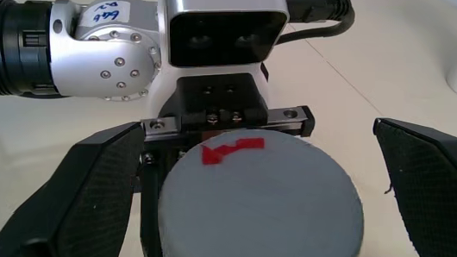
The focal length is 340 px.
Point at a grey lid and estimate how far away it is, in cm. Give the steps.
Pixel: (262, 227)
Edges: (159, 219), (362, 219)
Span in the image = 362 − 159 = 203 px
Physical span ≈ 4.2 cm
Distance from the camera = focal length × physical span / span in the image = 340 × 4.2 / 203 = 7.0 cm
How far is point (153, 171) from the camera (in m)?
0.13
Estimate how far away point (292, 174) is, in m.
0.08
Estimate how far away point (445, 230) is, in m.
0.07
